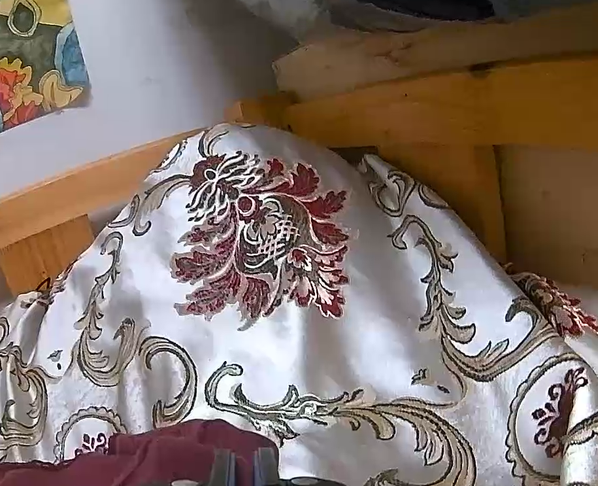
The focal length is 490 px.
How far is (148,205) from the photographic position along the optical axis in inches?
17.47

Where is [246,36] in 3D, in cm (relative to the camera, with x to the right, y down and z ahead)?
(-6.6, -29.8, 64.9)

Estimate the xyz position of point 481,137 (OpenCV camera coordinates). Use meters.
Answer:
(0.124, -0.076, 0.312)

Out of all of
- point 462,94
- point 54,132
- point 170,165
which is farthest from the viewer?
point 54,132

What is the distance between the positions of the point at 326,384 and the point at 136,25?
1.794ft

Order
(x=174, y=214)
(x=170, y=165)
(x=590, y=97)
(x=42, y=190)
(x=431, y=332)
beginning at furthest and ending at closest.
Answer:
(x=42, y=190) > (x=170, y=165) > (x=174, y=214) > (x=431, y=332) > (x=590, y=97)

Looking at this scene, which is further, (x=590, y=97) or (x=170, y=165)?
(x=170, y=165)

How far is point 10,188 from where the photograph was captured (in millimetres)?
543

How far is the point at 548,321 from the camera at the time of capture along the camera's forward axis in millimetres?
237

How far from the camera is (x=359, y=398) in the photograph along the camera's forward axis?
0.255 meters

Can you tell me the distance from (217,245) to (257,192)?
0.055 meters

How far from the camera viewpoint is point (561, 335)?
0.223 metres

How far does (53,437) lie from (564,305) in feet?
1.113

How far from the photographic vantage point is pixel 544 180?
0.296m

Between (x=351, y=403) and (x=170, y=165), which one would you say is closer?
(x=351, y=403)

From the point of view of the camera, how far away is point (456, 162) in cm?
34.6

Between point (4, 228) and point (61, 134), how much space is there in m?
0.150

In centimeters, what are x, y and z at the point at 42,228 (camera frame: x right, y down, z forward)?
(-29.2, -2.7, 50.5)

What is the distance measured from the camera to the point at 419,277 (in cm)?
32.6

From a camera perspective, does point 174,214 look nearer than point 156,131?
Yes

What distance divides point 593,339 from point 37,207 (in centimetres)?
54.0

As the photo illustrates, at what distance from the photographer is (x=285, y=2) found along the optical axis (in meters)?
0.381

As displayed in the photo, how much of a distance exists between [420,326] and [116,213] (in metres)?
0.395
